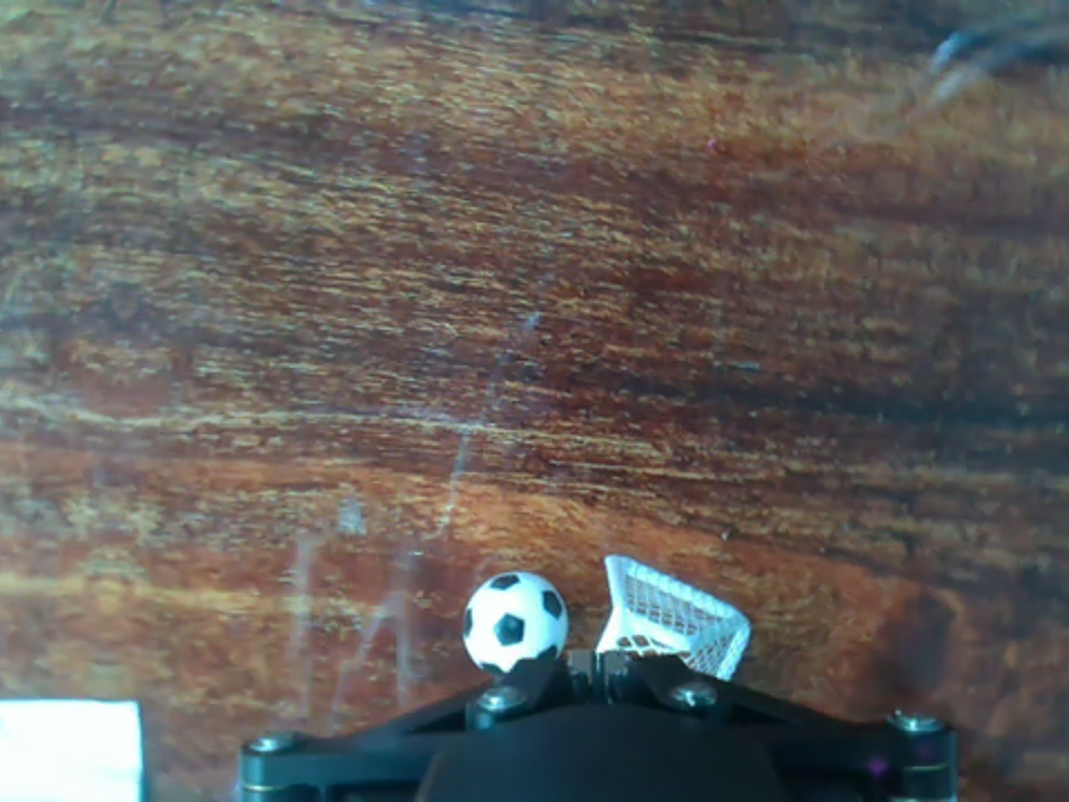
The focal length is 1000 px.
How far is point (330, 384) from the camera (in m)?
0.354
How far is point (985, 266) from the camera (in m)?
0.365
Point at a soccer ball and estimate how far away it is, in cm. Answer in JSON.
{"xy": [513, 622], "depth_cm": 33.2}
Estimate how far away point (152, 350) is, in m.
0.348
